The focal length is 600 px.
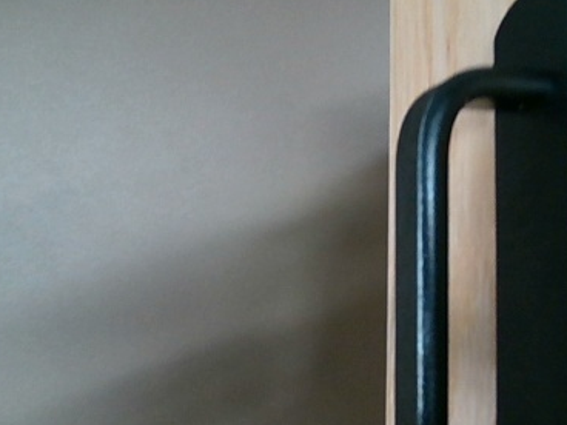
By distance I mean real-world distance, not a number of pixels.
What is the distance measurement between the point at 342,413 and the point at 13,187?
0.821 ft

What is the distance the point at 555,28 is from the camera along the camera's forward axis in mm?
149

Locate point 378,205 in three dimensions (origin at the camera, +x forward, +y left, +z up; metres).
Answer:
(0.408, -0.065, 0.004)

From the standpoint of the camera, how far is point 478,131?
176 mm

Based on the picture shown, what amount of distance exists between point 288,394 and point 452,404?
22.0cm

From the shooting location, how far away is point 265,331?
38.1 cm

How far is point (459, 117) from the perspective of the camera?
184 mm

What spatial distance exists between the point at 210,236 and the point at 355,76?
146 millimetres

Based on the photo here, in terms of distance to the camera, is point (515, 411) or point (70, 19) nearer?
point (515, 411)

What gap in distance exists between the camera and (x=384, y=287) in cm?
40.7

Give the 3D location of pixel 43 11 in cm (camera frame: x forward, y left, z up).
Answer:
(35.4, 14.0, 11.8)

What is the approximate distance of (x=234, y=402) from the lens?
1.222 ft

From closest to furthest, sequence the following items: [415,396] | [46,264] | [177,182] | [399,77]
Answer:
[415,396]
[399,77]
[46,264]
[177,182]

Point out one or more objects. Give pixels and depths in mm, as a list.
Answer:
- handle bar [418, 325]: 128 mm

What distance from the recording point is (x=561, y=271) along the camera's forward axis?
0.140m

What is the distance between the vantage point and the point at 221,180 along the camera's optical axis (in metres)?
0.379

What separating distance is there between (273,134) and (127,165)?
95 millimetres

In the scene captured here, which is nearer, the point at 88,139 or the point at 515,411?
the point at 515,411
